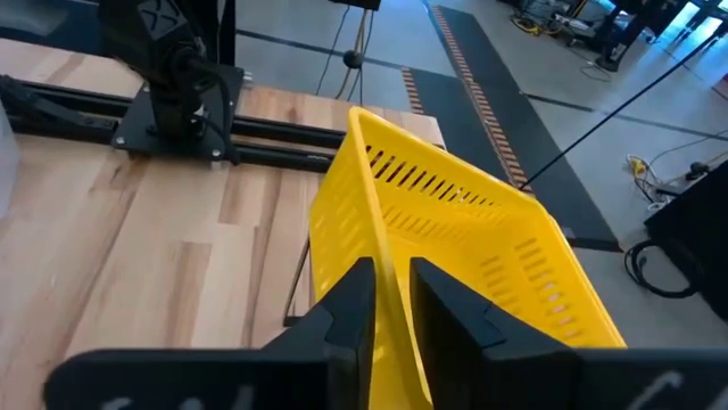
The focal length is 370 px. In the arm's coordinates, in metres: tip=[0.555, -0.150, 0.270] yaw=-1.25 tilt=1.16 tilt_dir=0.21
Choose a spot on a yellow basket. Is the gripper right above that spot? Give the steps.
Yellow basket: pixel (456, 246)
Going straight down, the gripper lands at: (384, 291)
Offset right in the picture ≈ 0.081 m
Offset up in the picture ≈ 0.097 m
Picture right, in the arm's axes = (cos(yaw), sin(yaw)) = (cos(-1.25), sin(-1.25)) = (0.315, -0.949)
Picture up, in the arm's axes = (-sin(yaw), cos(yaw)) = (0.949, 0.315)
Move = offset right × picture right + offset up × picture up = 0.081 × (0.315, -0.949) + 0.097 × (0.949, 0.315) = (0.118, -0.046) m
Goal = tip + move = (0.555, -0.150) + (0.118, -0.046) = (0.673, -0.196) m
Length of the move = √(0.118² + (-0.046)²) = 0.127 m
Lined up (within 0.02 m)? 0.127 ≥ 0.02, so no
